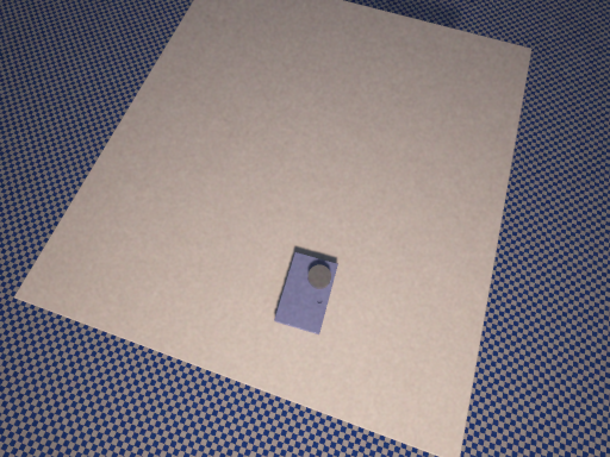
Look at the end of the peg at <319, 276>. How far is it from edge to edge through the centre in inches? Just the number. 1.5
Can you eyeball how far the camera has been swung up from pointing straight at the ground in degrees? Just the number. 20
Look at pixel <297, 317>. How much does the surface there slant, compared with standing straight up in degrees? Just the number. 90
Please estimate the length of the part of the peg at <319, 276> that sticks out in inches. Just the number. 0.6
